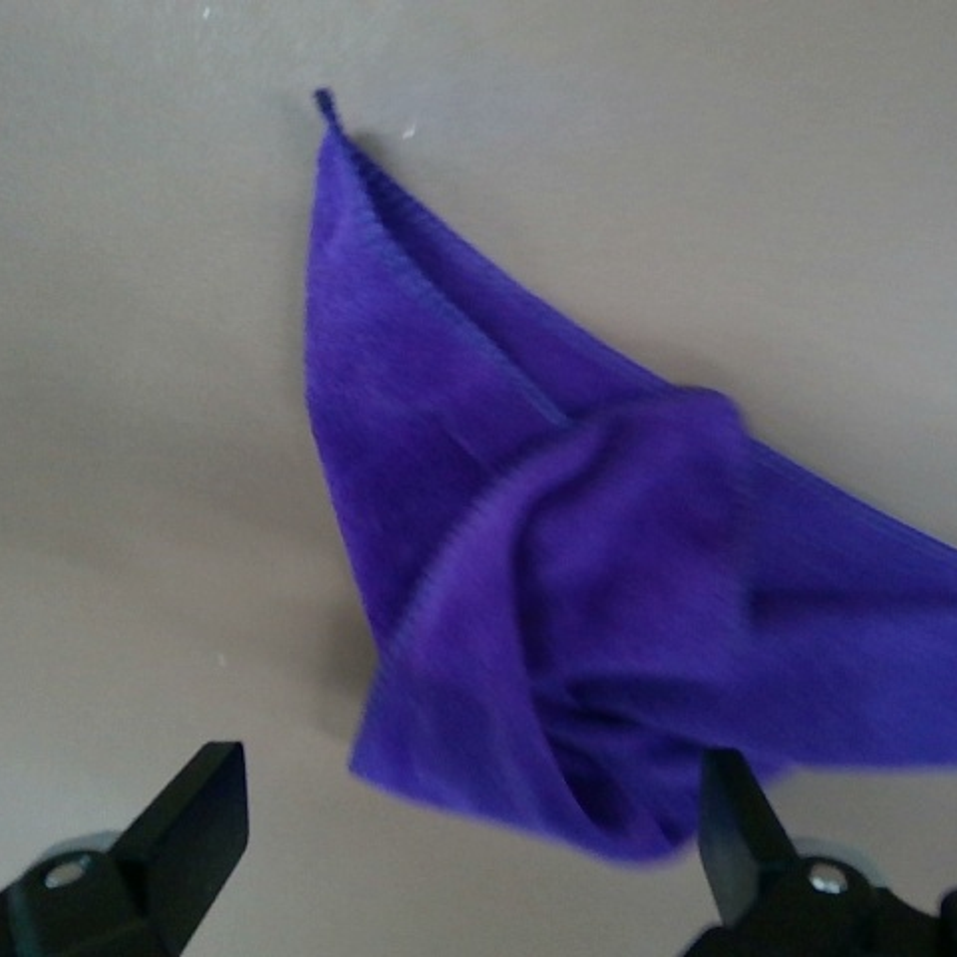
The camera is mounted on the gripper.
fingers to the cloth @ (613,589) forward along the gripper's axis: 58 mm
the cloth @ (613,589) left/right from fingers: right by 34 mm
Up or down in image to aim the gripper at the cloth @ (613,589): up
